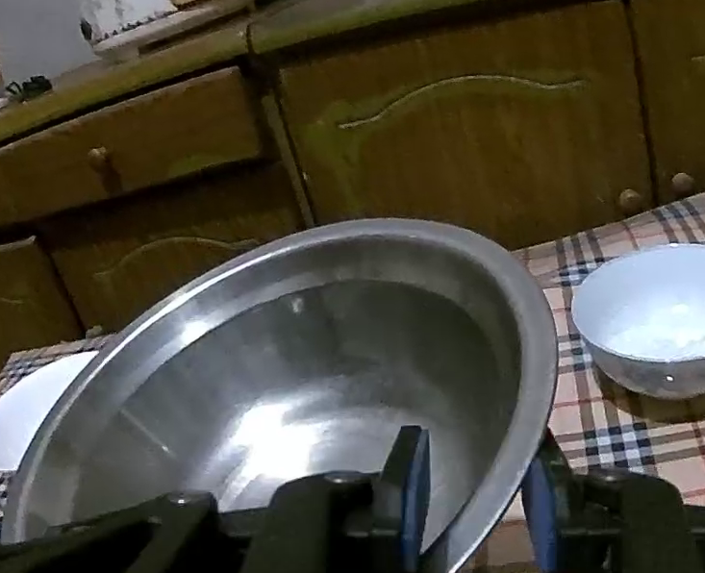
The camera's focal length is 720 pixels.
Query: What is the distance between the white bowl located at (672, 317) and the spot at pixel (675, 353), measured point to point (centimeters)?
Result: 2.6 cm.
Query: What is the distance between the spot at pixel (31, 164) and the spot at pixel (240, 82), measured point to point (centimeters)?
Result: 31.8 cm.
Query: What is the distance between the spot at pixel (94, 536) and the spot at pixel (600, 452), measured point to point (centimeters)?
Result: 38.0 cm.
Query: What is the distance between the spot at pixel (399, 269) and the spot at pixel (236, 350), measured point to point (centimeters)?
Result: 5.9 cm.
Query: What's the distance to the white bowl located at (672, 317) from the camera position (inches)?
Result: 17.9 in.
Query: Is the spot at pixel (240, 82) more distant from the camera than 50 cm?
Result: Yes.
